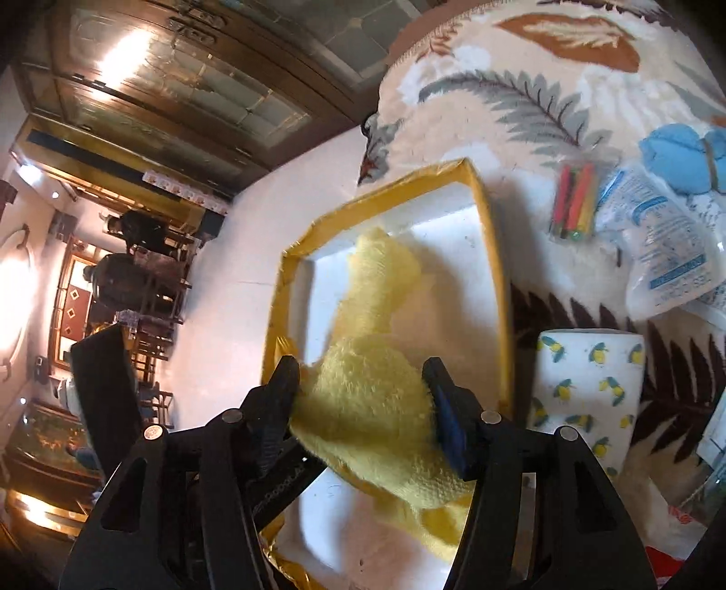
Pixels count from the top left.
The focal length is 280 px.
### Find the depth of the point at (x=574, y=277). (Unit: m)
Approximately 0.11 m.

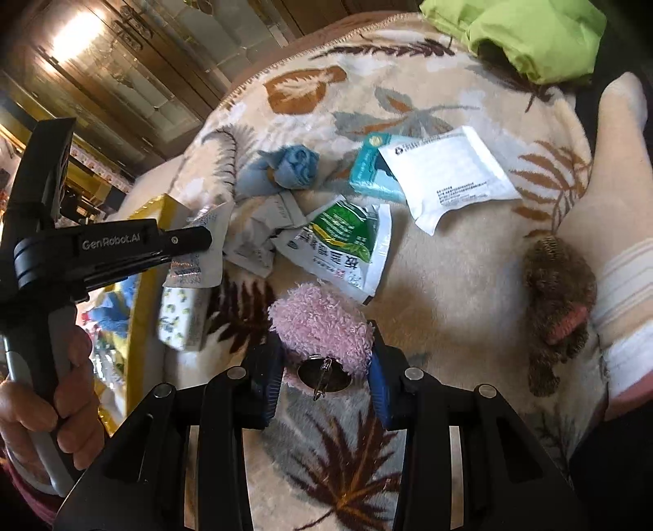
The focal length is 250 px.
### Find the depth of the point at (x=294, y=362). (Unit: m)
Approximately 0.10 m.

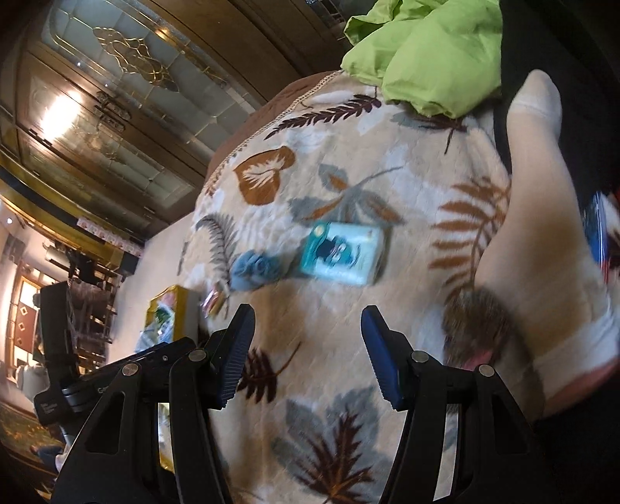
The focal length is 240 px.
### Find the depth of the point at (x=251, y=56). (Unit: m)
Approximately 0.63 m.

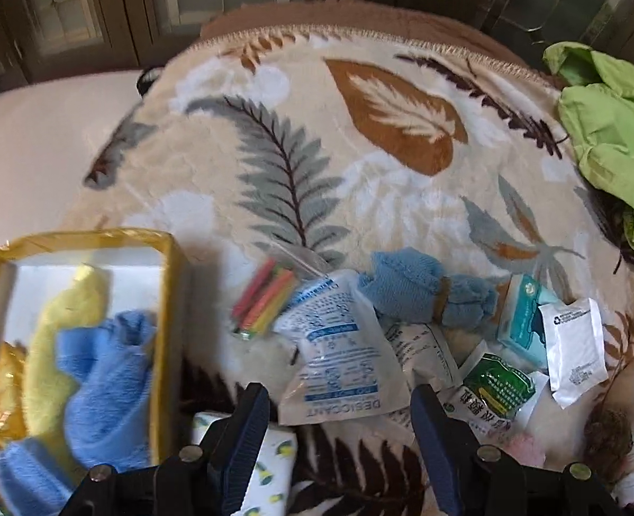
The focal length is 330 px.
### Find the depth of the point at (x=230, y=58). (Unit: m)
Approximately 0.29 m.

